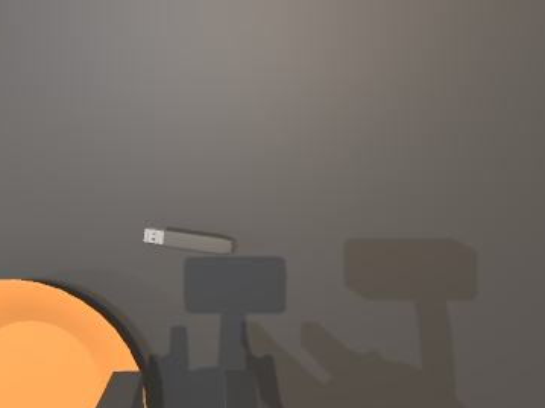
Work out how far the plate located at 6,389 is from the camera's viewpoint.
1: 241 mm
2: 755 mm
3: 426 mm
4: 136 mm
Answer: 1
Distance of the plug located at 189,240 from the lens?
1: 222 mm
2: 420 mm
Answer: 1
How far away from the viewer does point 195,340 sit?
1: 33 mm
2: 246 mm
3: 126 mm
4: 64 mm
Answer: 2
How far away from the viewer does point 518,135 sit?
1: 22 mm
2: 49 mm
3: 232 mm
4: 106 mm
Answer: 3
